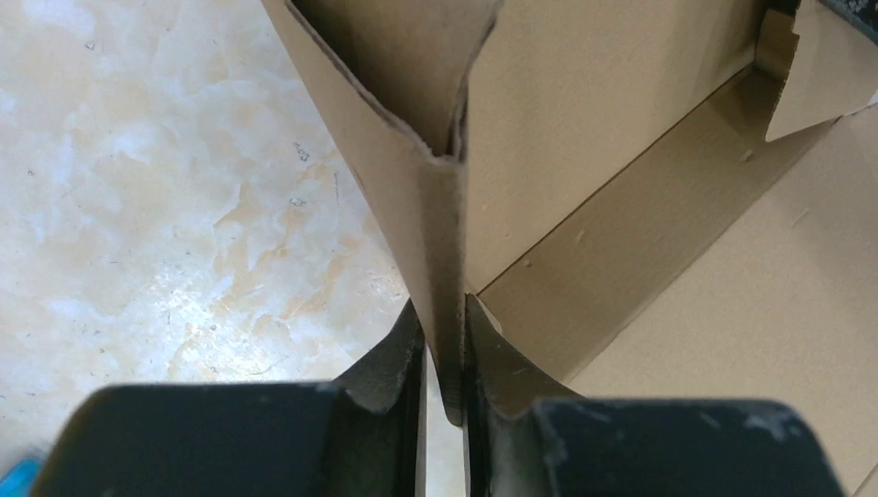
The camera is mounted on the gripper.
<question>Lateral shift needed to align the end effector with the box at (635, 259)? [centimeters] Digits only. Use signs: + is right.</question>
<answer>9.5</answer>
